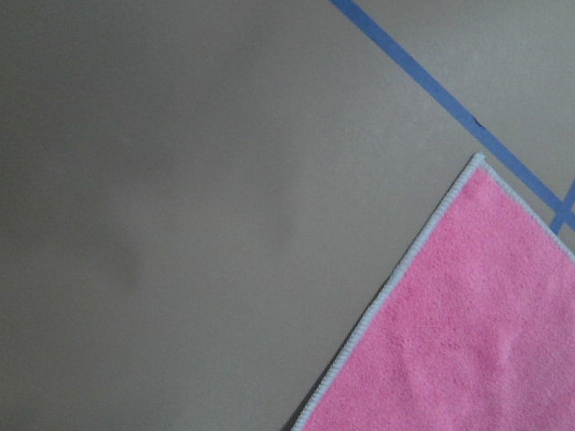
**Question:** Work out how far point (33, 169) is from point (123, 71). I need it in inches. Format: JSON
**Answer:** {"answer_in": 2.5}

**Question:** Please identify which of point (421, 39) and point (33, 169) is nearest the camera. Format: JSON
**Answer:** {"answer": "point (33, 169)"}

**Question:** I'm wondering how far point (292, 80) is from point (421, 39). I need it in inches. Format: JSON
**Answer:** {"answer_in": 3.5}

**Question:** Is point (292, 80) more remote from the camera than point (51, 318)? Format: JSON
**Answer:** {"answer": true}

**Question:** What is the depth value of point (123, 71) (inches)? Format: JSON
**Answer:** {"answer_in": 8.4}

**Question:** Say how far point (184, 23) is from point (51, 318). I need it in inches. Format: JSON
**Answer:** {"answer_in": 6.4}

